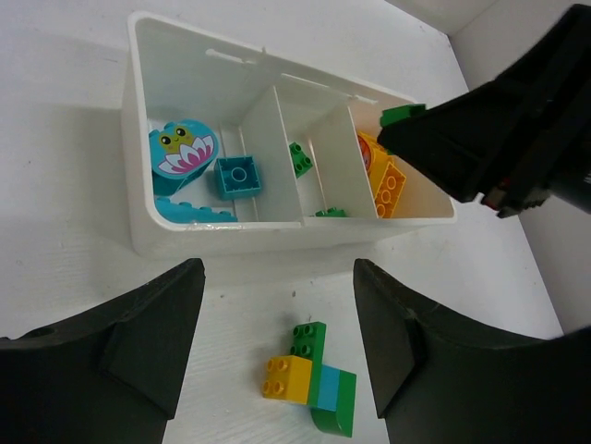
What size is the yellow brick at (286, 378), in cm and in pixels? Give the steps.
True size ~ 3.1 cm
Opposite edges: (283, 399), (291, 355)
Size in the image = sqrt((291 - 283)**2 + (399 - 355)**2) = 45 px
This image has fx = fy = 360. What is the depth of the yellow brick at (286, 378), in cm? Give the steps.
Depth = focal length * true size / size in the image = 360 * 3.1 / 45 = 24.8 cm
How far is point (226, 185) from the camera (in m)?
0.301
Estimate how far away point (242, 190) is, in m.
0.298
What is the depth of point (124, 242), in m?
0.256
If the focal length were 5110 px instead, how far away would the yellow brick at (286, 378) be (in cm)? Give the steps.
Depth = focal length * true size / size in the image = 5110 * 3.1 / 45 = 352.0 cm
